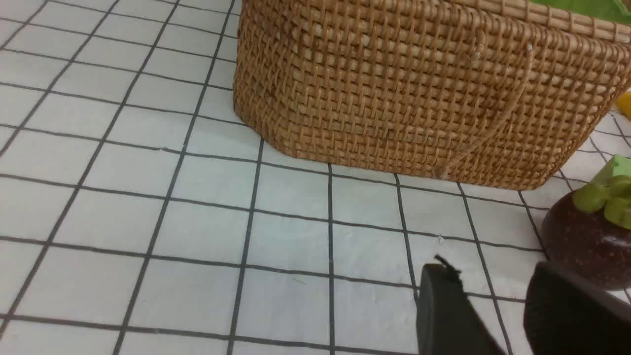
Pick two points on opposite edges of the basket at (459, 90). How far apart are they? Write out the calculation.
Actual size ≈ 23.6 cm
Edge pixels: (237, 57), (610, 106)
Apparent size = √((610 − 237)² + (106 − 57)²) = 376 px
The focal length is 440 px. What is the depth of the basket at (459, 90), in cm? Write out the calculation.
Depth = focal length × actual size / apparent size = 440 × 23.6 / 376 = 27.6 cm
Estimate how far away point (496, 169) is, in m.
0.31
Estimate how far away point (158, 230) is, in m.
0.24
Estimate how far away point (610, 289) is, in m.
0.26
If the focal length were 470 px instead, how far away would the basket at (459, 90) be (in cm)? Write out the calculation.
Depth = focal length × actual size / apparent size = 470 × 23.6 / 376 = 29.5 cm
